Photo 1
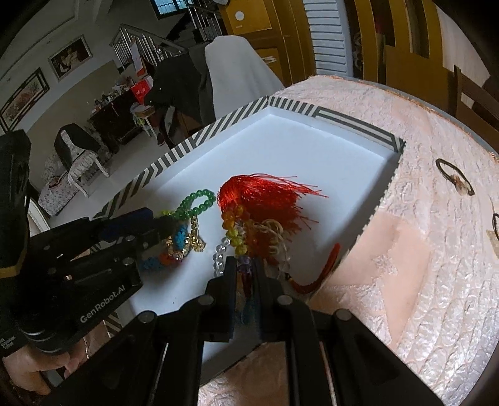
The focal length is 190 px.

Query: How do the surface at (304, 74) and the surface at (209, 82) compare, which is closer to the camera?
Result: surface at (209, 82)
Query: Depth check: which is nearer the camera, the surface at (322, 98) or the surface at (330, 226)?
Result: surface at (330, 226)
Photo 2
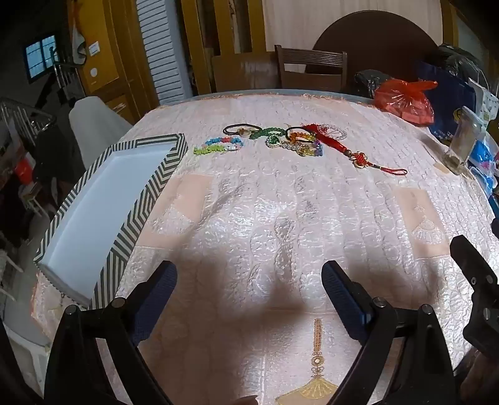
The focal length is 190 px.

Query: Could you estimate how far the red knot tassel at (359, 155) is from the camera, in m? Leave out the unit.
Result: 0.303
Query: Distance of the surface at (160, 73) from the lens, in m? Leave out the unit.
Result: 0.850
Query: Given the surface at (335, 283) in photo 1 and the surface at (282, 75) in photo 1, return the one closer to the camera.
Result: surface at (335, 283) in photo 1
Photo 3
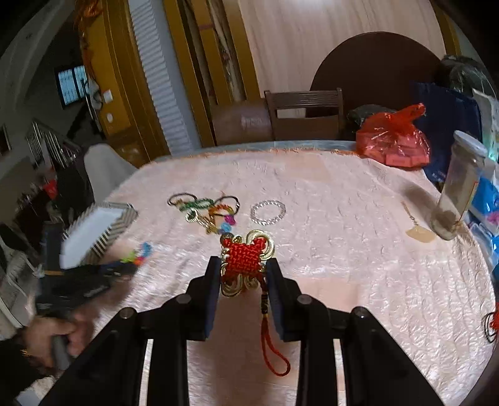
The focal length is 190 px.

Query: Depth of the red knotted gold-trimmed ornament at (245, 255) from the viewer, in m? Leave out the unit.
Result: 0.129
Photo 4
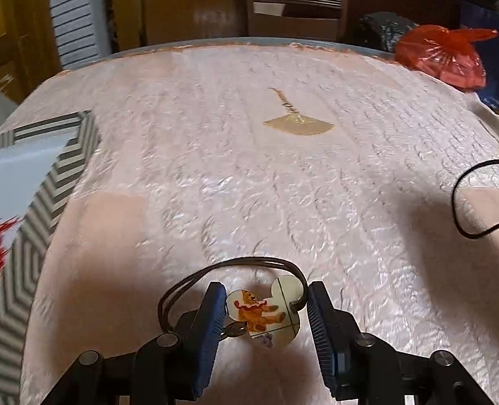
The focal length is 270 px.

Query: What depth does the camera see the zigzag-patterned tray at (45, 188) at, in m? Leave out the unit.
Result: 0.154
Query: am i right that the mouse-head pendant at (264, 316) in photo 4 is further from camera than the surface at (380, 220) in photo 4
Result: No
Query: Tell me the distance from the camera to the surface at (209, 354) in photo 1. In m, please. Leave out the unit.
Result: 0.111
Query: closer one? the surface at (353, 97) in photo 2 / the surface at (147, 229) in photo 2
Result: surface at (147, 229) in photo 2
